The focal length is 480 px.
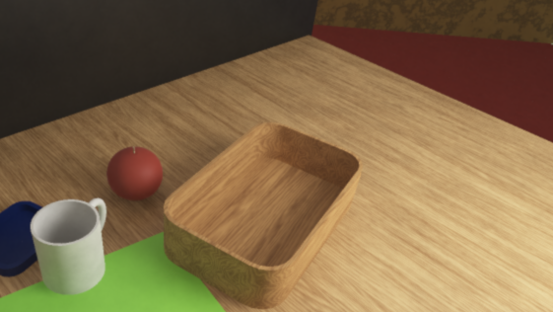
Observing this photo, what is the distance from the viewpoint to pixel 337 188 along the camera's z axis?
0.797 metres

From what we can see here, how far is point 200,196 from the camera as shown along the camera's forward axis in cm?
69.6

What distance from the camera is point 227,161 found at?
2.399 ft

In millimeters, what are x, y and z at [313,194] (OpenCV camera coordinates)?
(59, 61, 776)

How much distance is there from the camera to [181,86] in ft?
3.310

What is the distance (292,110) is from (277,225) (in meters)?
0.344

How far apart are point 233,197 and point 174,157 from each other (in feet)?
0.458

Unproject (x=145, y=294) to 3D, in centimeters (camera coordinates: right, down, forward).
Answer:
(-16.0, 17.0, 57.7)

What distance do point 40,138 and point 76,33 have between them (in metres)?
0.190

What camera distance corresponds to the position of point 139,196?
26.82 inches

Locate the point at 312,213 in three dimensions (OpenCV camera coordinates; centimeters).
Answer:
(5.5, 8.8, 73.8)

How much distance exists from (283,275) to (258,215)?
0.548ft

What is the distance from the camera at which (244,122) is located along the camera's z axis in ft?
3.038

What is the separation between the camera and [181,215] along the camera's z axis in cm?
66.5

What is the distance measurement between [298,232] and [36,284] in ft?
1.161

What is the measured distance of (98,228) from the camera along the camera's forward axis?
0.545 metres

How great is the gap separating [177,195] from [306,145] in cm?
25.0

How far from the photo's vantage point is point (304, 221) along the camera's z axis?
721mm
